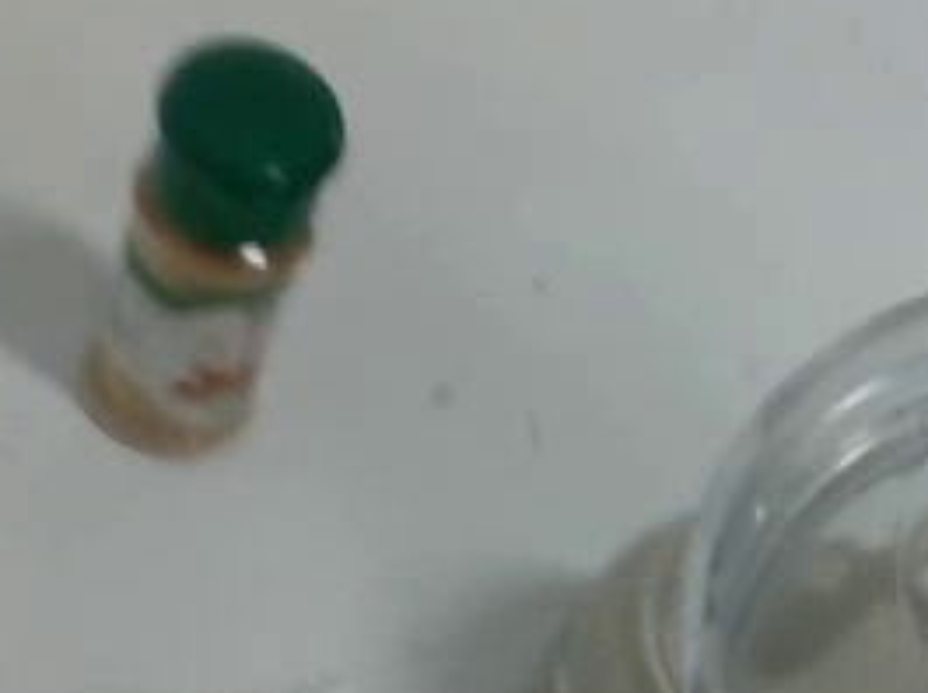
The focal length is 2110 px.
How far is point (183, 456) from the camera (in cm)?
47.7
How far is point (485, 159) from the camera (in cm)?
55.7
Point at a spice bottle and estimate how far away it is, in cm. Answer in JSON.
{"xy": [236, 169], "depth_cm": 40.1}
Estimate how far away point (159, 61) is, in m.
0.530
